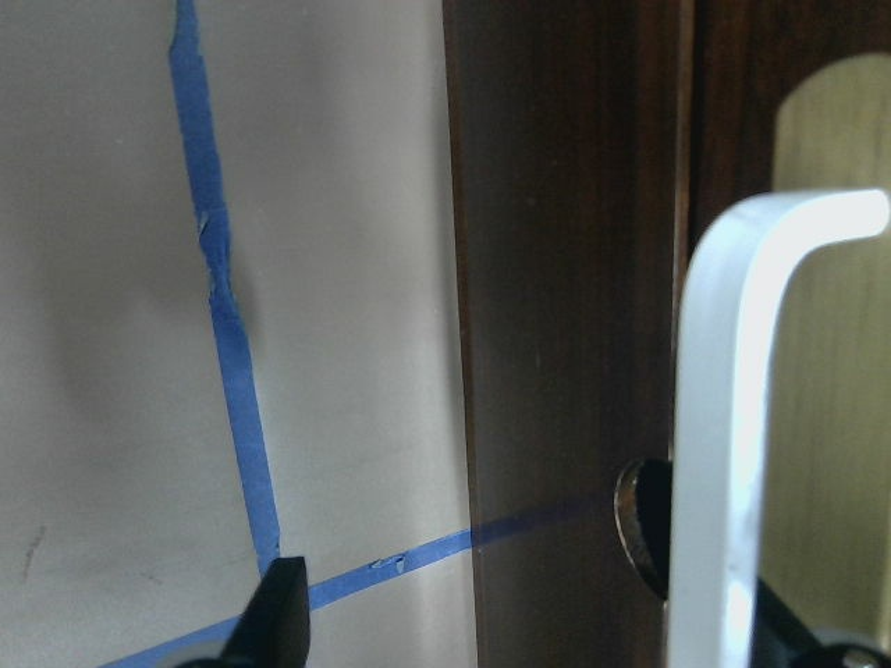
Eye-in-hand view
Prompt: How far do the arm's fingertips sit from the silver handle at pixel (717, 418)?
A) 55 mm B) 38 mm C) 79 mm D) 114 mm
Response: C) 79 mm

